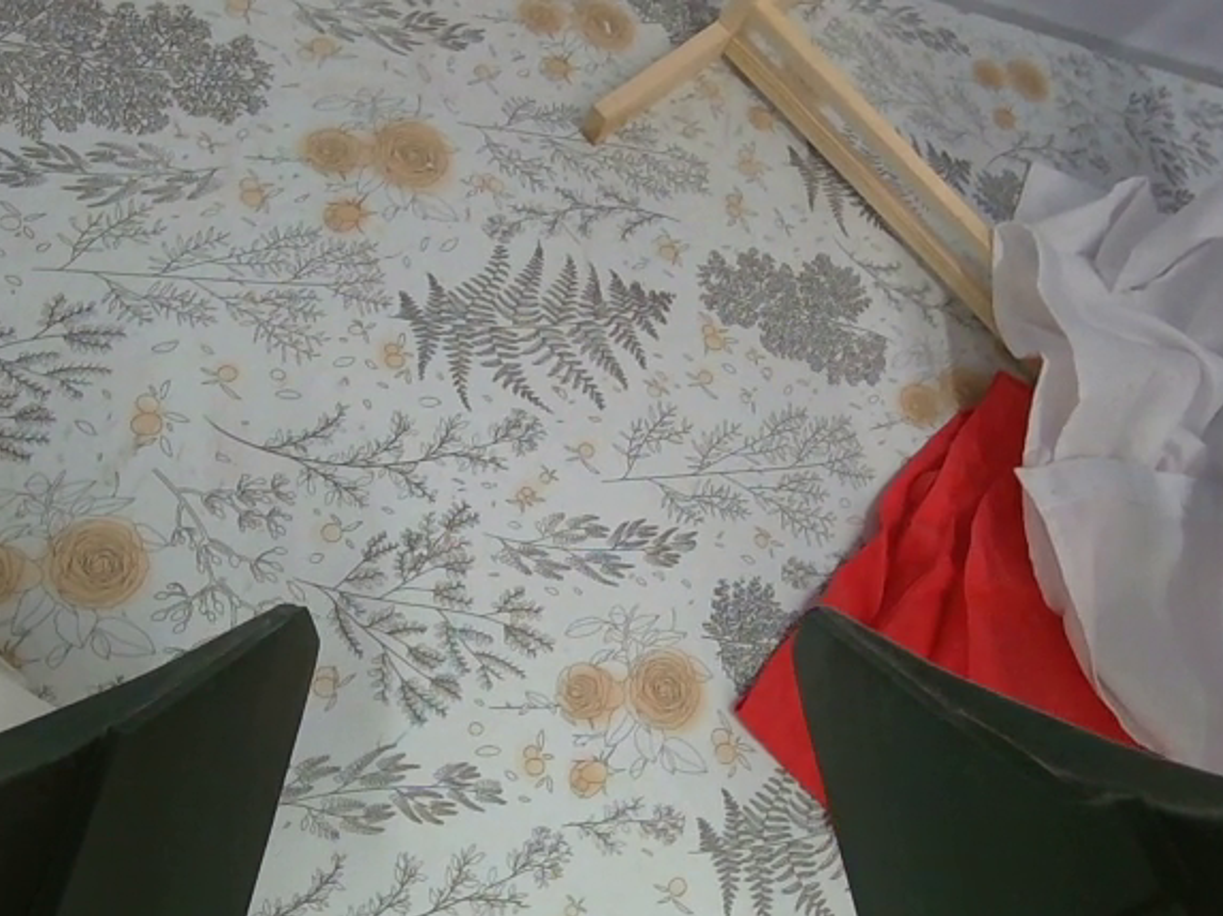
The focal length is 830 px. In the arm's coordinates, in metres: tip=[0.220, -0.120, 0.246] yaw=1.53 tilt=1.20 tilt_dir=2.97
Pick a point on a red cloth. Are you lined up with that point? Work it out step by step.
Red cloth: pixel (940, 581)
Going straight down, the gripper lands at: (389, 720)
Error right in the image ≈ 0.284 m
Error up in the image ≈ 0.077 m
Image right, in the arm's axes = (cos(yaw), sin(yaw)) = (cos(1.53), sin(1.53)) = (0.041, 0.999)
Image up, in the arm's axes = (-sin(yaw), cos(yaw)) = (-0.999, 0.041)
Move = error right × image right + error up × image up = 0.284 × (0.041, 0.999) + 0.077 × (-0.999, 0.041) = (-0.065, 0.287) m
Goal = tip + move = (0.220, -0.120) + (-0.065, 0.287) = (0.155, 0.167) m
Distance to move = √((-0.065)² + 0.287²) = 0.294 m
Lined up (within 0.02 m)? 0.294 ≥ 0.02, so no
